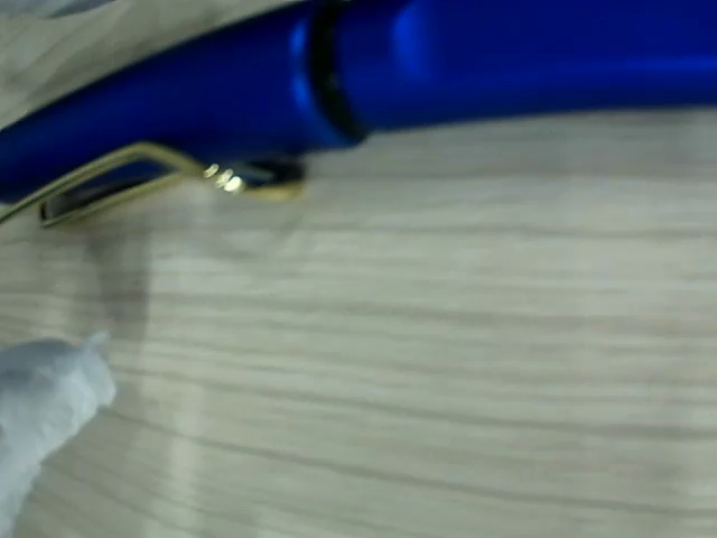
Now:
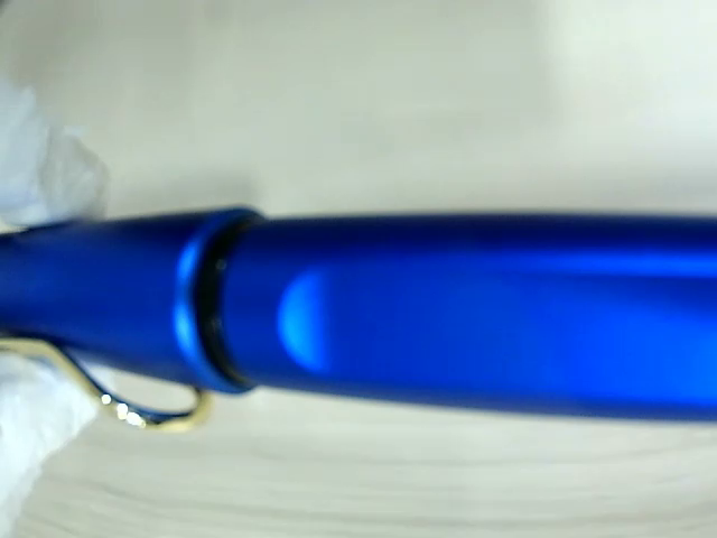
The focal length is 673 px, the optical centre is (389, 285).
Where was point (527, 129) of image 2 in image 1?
out of view
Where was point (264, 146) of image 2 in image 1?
out of view
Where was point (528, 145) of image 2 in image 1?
out of view
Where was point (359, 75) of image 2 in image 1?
out of view
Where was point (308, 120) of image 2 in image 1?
out of view
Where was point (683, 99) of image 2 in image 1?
out of view
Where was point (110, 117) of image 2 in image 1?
out of view
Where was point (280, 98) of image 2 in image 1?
out of view
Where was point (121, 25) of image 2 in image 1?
out of view
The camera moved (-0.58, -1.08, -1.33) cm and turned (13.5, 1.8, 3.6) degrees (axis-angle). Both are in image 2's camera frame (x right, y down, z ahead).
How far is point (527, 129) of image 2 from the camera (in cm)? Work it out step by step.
Match in image 1: out of view, so can't triangulate
Estimated depth: about 7.3 cm
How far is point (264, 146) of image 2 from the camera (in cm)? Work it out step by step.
Match in image 1: out of view, so can't triangulate
Estimated depth: about 8.8 cm
